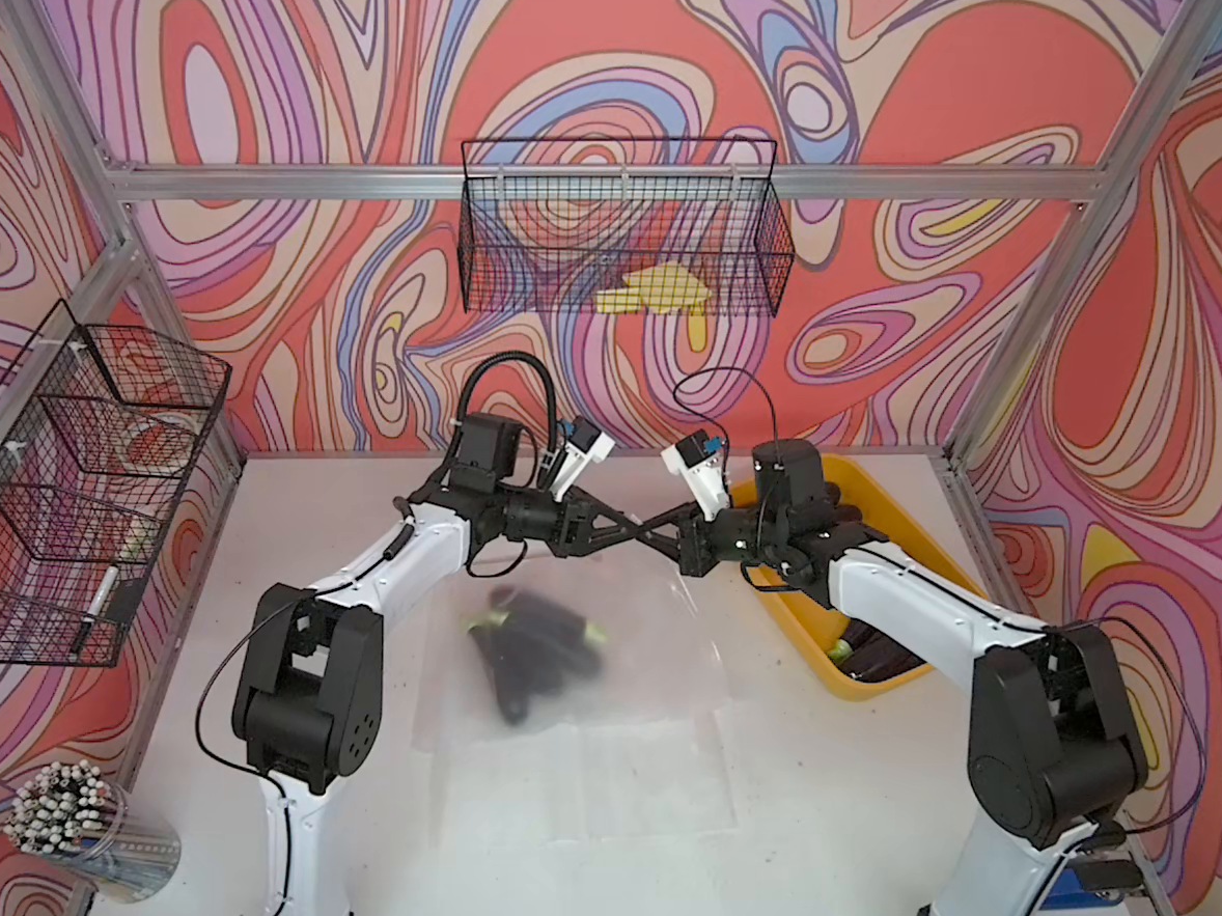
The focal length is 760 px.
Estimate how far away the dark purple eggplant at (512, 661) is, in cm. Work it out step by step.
Edge pixels: (497, 612), (526, 710)
True span ≈ 12.7 cm
Span in pixels = √((526 - 497)² + (710 - 612)²) = 102 px
Depth = focal length · true span / span in pixels = 760 · 12.7 / 102 = 94.6 cm
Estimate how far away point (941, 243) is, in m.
1.002
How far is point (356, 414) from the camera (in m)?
1.209
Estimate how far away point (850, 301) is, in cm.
106.9
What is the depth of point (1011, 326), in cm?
107.7
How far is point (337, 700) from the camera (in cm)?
53.7
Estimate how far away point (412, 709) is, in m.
0.950
